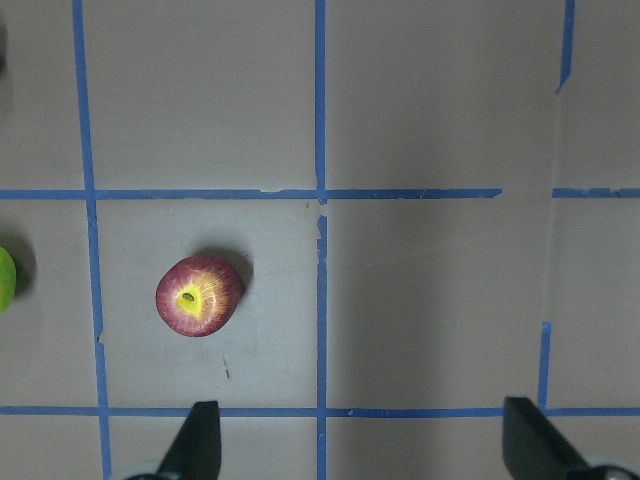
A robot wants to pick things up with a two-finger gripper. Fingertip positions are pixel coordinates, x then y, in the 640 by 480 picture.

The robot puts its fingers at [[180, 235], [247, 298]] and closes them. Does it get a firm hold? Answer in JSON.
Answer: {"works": false, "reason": "slips"}

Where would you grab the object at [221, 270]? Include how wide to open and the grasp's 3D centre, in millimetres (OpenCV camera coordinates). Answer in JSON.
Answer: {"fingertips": [[170, 259], [233, 325]], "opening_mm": 90, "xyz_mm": [-119, 51, 459]}

